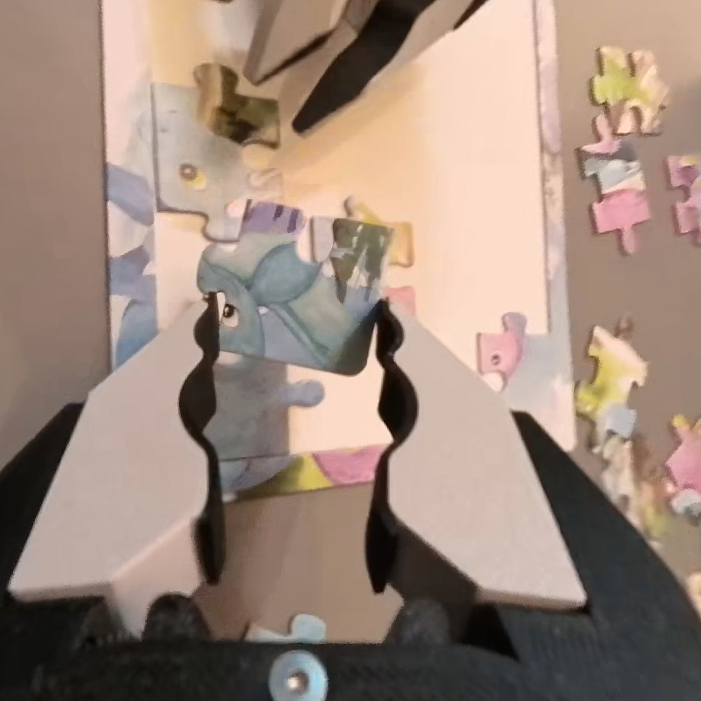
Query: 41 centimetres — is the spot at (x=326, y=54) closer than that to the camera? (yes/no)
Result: yes
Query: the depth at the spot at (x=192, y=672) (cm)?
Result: About 4.9 centimetres from the camera.
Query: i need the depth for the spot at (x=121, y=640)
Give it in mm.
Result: Roughly 64 millimetres from the viewpoint.
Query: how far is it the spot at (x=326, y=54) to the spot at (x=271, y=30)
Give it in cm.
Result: They're about 5.9 centimetres apart.
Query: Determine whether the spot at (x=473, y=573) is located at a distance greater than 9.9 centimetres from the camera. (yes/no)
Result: no
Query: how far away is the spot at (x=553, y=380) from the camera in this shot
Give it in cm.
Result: The spot at (x=553, y=380) sits about 25.5 centimetres away.
